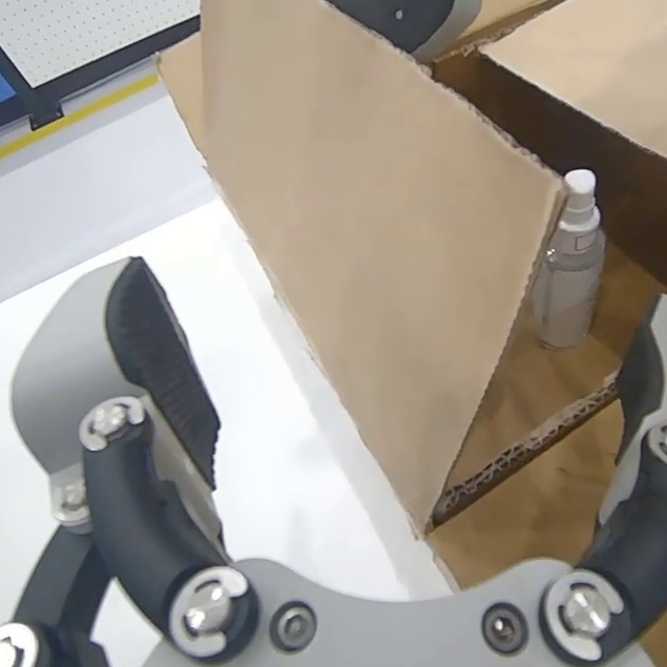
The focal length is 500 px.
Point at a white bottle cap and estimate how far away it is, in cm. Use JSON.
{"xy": [581, 214], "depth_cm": 25.9}
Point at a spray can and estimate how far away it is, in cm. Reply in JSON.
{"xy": [567, 284], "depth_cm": 28.8}
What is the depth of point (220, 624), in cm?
5.5
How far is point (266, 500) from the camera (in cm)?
32.4
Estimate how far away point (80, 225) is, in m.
1.527
